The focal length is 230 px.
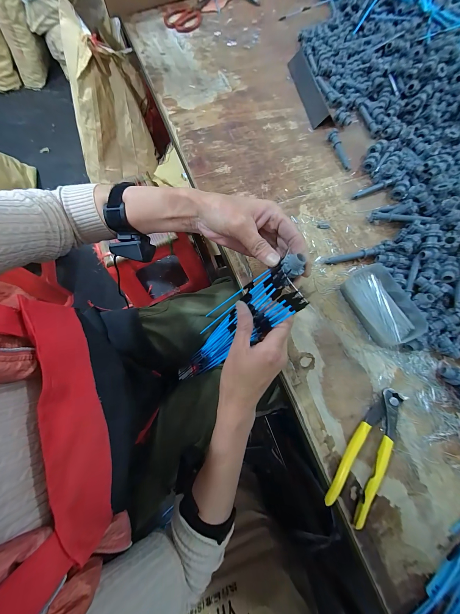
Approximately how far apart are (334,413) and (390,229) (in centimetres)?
33.6

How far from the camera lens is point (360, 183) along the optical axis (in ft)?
1.475

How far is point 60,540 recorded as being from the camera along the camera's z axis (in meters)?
0.164

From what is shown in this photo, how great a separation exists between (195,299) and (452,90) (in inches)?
26.55

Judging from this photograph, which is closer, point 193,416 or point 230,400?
point 230,400

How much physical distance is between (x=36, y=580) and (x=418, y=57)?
0.954m

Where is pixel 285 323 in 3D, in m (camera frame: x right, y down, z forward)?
(0.065, 0.019, 0.266)

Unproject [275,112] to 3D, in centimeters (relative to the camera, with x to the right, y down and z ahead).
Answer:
(10.3, -43.6, 51.5)

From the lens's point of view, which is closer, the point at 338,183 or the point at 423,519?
the point at 423,519

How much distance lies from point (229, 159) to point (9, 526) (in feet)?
1.857

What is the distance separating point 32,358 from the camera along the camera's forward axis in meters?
0.208

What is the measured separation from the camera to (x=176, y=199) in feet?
0.899

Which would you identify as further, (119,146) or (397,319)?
(119,146)

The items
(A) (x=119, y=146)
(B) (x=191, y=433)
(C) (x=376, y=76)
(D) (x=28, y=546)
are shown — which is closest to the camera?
(D) (x=28, y=546)

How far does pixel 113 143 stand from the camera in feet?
2.908

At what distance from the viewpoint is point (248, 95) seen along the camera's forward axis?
1.753 feet

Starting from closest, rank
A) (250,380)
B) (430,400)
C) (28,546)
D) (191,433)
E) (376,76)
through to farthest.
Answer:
1. (28,546)
2. (250,380)
3. (430,400)
4. (191,433)
5. (376,76)

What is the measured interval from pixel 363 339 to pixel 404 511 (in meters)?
0.213

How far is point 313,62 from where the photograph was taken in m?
0.561

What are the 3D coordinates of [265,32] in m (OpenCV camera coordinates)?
(0.096, -0.738, 0.617)

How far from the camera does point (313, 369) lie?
33.4 centimetres

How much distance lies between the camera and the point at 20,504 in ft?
0.565

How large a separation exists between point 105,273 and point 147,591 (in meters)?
1.306
